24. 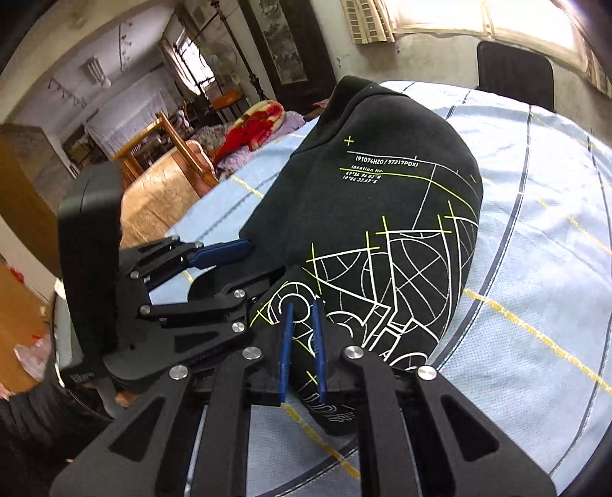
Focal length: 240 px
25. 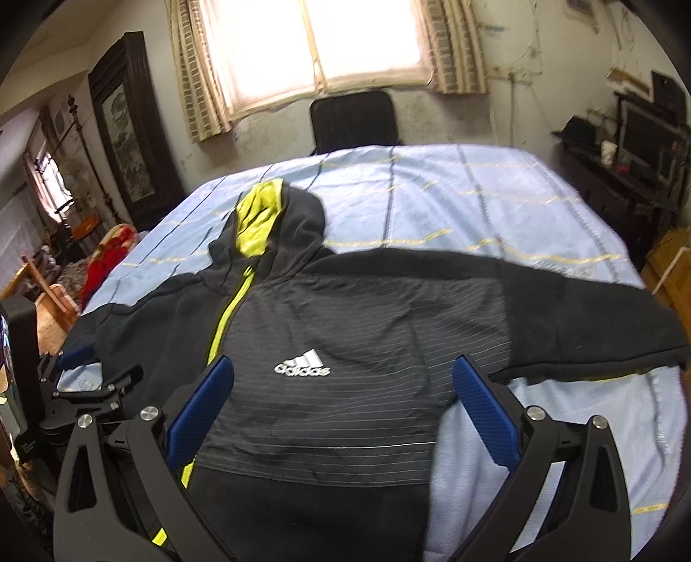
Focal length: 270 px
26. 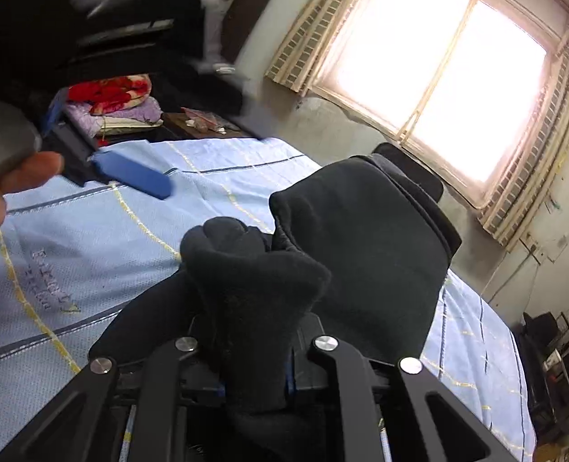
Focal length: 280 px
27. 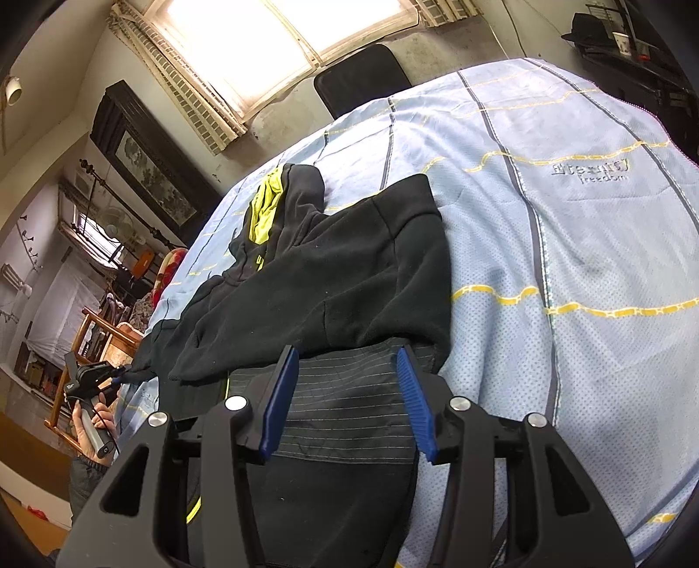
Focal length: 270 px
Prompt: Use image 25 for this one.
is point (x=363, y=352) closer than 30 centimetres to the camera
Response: Yes

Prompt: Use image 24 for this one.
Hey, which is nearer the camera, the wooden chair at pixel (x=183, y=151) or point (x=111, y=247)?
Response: Point (x=111, y=247)

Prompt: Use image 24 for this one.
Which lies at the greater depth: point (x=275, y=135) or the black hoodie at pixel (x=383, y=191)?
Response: Point (x=275, y=135)

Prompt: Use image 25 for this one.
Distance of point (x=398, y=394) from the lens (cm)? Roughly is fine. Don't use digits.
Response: Seventeen centimetres

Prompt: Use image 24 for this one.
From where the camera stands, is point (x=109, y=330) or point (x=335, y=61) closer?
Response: Point (x=109, y=330)

